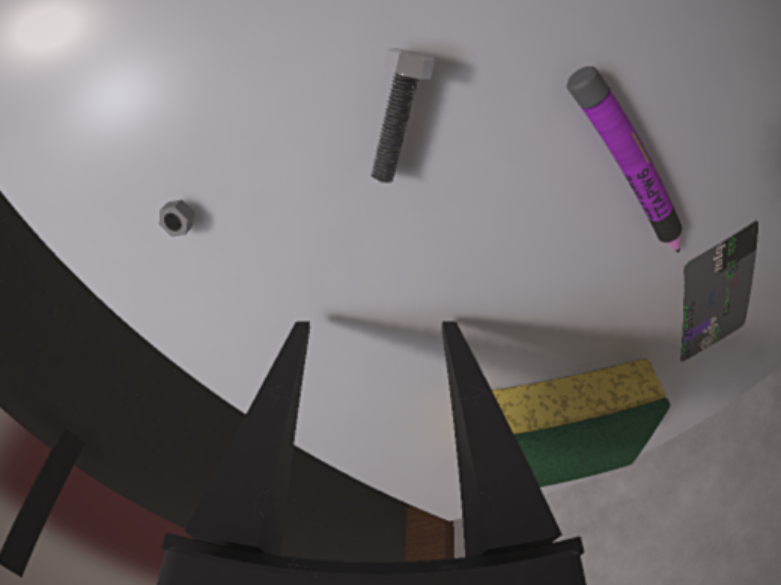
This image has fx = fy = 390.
Does the marker lie closer than 8 cm to the tips of the claw? Write 1 for yes and 0 for no. 0
How far must the fingertips go to be at the sponge? No need to be exact. Approx. 12 cm.
How far the fingers are from the card? No need to be exact. Approx. 19 cm.
